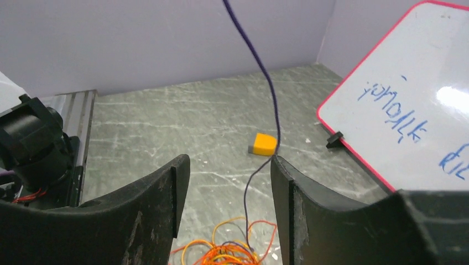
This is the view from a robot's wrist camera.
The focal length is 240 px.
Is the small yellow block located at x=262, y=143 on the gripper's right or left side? right
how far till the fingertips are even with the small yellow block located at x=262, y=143 20.3 cm
